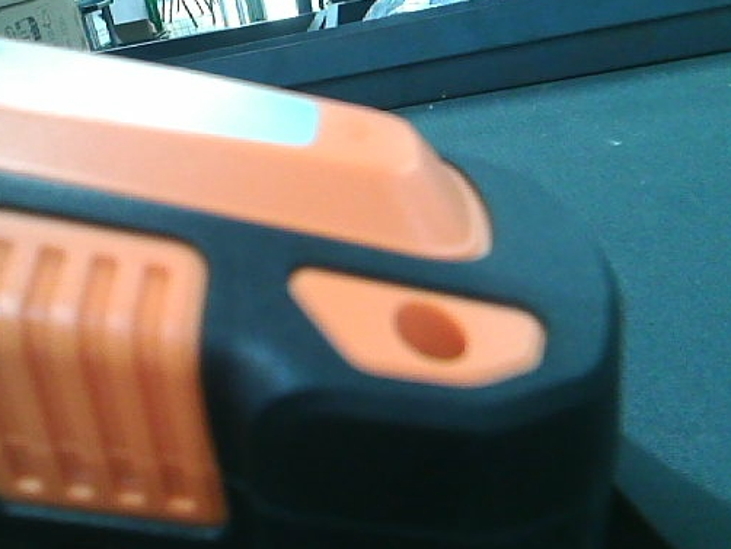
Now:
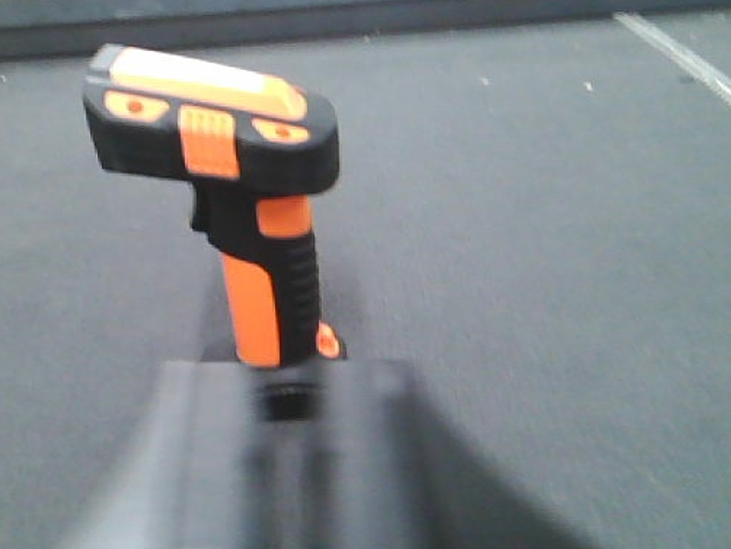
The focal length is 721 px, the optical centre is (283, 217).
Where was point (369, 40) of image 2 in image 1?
[434, 107]
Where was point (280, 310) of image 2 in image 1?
out of view
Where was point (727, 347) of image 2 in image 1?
out of view
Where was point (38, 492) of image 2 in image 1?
out of view
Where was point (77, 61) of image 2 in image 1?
hidden
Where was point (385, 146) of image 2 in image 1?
hidden
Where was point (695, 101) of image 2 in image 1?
out of view
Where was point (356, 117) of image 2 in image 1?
hidden
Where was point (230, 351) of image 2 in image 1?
out of view
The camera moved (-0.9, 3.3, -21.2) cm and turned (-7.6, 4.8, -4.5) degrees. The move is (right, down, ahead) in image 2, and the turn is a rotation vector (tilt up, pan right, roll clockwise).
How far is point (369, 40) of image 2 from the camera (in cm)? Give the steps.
In image 1: (434, 107)
Lens distortion: small
Corrected for the turn = (434, 107) rotated by (7.6, -4.8, 4.5) degrees = (387, 19)
Parallax in y = 19 - 40 = -21 px
Pixels from centre = 19 - 217 = -198 px
Depth = (focal length * move down - pixels from centre * move ahead) / parallax = (721 * 3.3 - (-198) * (-21.2)) / (-21) = (2379.3 - 4197.6) / (-21) = -1818.3 / (-21) = 86.6 cm
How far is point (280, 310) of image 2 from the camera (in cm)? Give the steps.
In image 1: out of view, so can't triangulate
Depth by eye ~ 34.2 cm
